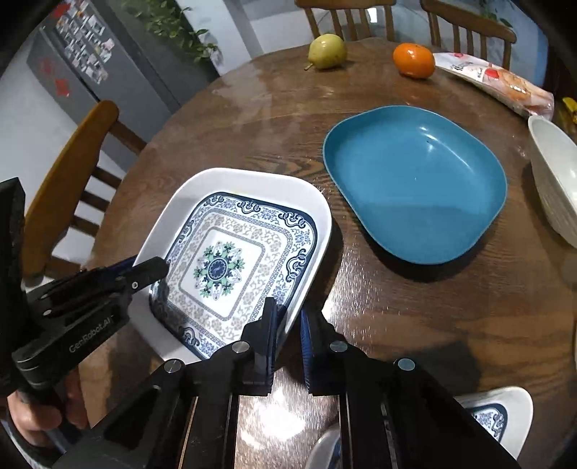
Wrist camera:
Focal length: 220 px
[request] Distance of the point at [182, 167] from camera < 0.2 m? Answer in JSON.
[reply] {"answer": false}
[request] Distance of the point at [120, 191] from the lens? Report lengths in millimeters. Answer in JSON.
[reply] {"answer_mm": 278}
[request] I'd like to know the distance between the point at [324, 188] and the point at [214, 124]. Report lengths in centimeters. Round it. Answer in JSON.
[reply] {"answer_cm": 20}
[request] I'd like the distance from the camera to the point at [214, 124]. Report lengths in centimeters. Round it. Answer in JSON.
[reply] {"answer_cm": 26}
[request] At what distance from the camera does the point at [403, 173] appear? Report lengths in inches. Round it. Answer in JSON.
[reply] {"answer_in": 6}
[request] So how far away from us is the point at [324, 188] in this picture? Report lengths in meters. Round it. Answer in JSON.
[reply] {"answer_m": 0.16}
